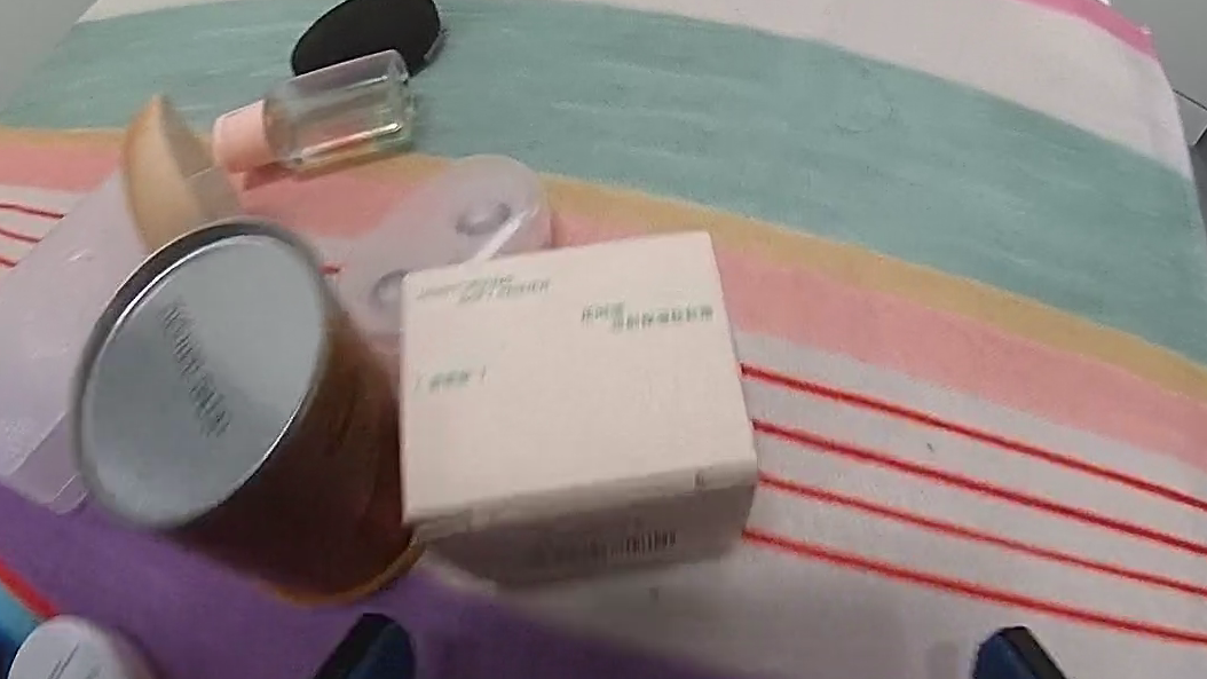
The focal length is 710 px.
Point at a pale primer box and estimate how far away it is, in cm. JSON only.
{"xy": [578, 432], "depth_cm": 9.8}
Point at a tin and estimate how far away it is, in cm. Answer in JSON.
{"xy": [235, 416], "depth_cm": 9.0}
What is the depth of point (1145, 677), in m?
0.13
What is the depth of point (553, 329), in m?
0.10
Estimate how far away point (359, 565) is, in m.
0.13
